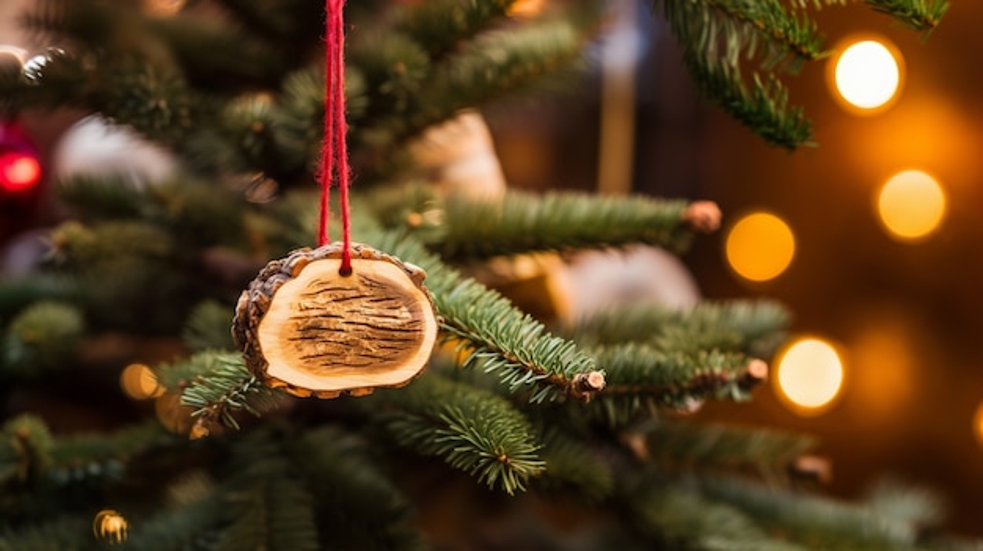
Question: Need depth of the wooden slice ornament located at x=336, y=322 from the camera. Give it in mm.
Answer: approximately 444 mm

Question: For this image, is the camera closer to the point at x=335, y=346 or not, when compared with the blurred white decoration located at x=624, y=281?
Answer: yes

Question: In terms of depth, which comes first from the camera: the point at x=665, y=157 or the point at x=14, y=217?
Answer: the point at x=14, y=217

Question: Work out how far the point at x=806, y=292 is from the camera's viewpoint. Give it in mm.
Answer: approximately 827 mm

